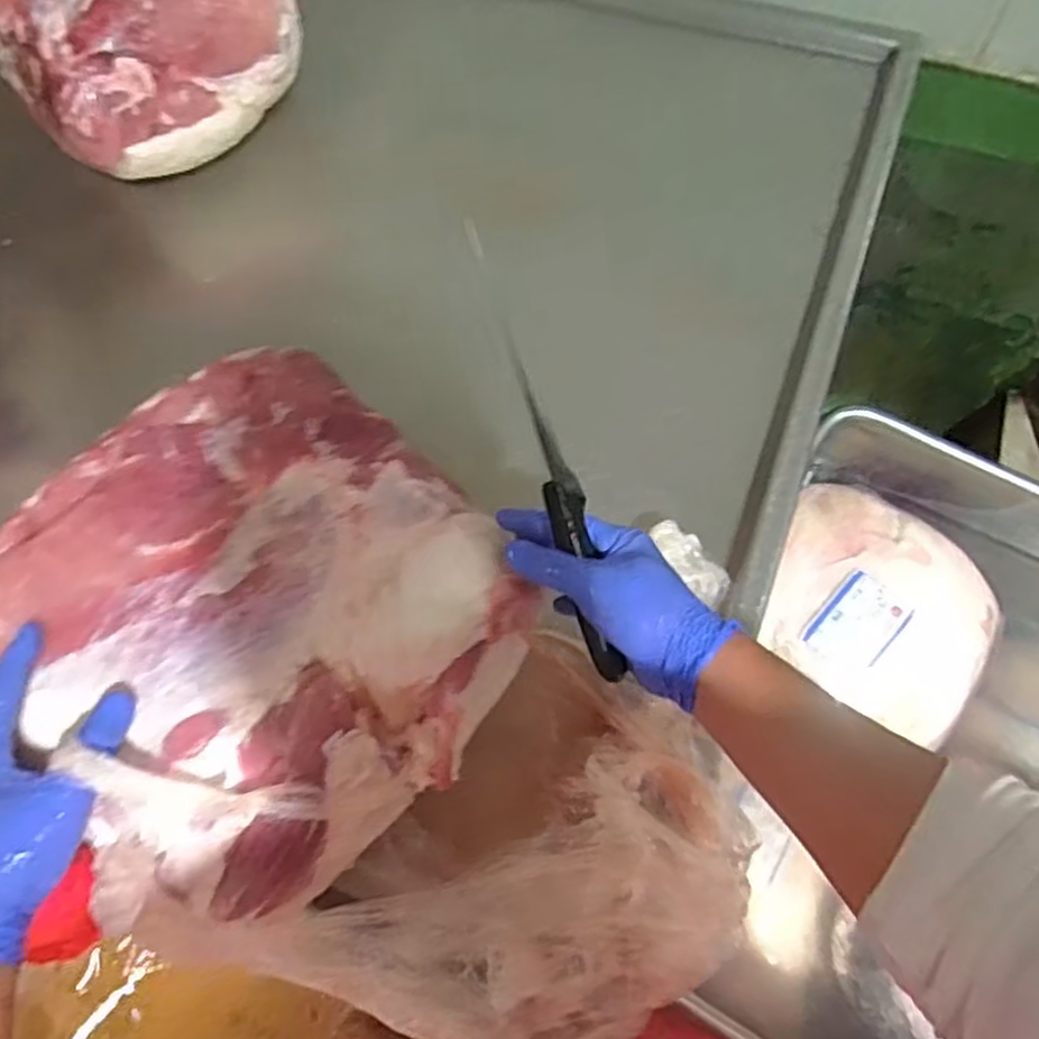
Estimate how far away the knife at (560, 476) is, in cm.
50.3
